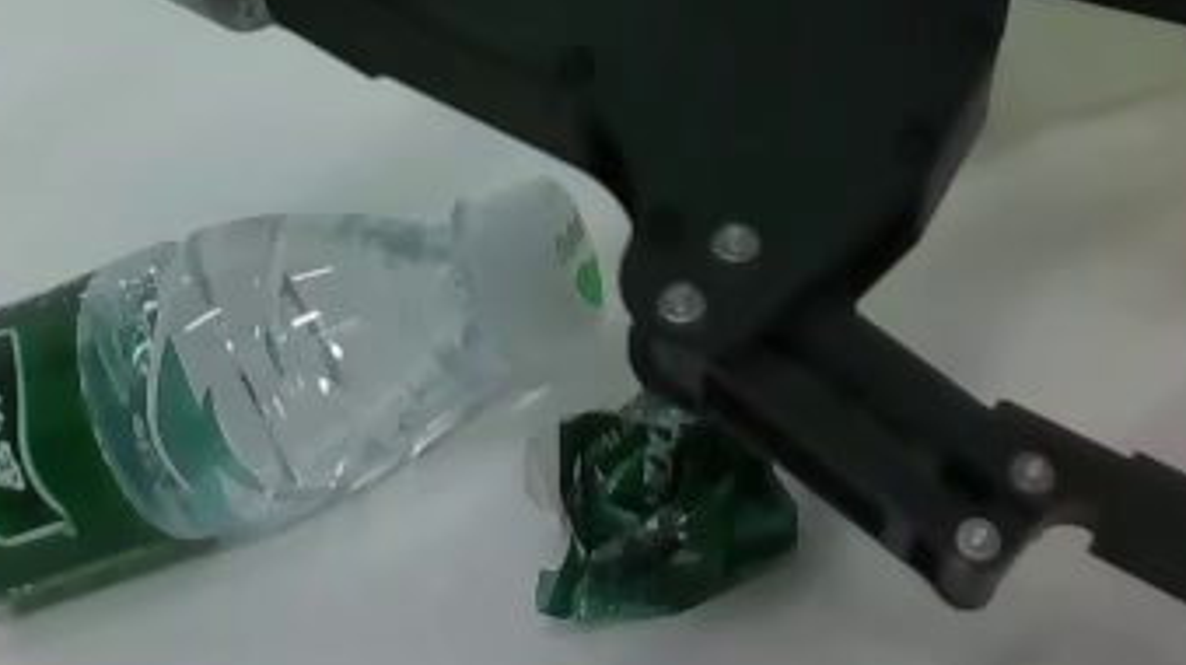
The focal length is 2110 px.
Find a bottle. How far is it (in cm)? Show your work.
Pixel: (194, 397)
Edges: (135, 258), (234, 538)
Size in the image = √((234 − 135)² + (538 − 258)²) = 297 px
Real size ≈ 6.0 cm
Depth = focal length × real size / size in the image = 2110 × 6.0 / 297 = 42.6 cm
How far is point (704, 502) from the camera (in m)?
0.348
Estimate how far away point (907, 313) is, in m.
0.395
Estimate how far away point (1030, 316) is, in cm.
37.8
